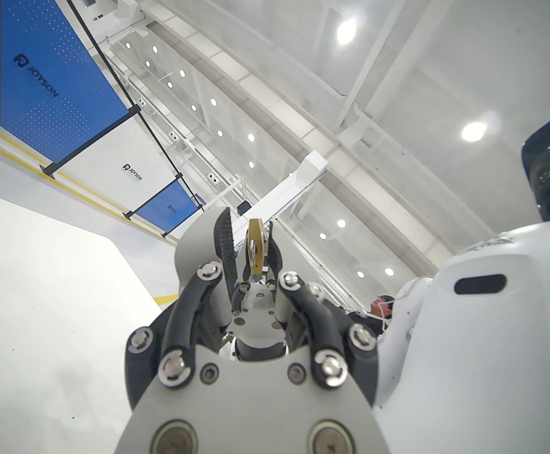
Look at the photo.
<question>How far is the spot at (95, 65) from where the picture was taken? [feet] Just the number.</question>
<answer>5.2</answer>
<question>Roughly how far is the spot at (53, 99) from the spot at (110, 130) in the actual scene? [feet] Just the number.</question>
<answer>1.9</answer>
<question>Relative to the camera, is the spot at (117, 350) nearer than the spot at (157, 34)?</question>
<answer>yes</answer>
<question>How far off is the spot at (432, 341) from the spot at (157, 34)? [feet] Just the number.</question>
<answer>27.6</answer>
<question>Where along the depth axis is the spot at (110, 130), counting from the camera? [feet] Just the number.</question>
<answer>6.9</answer>
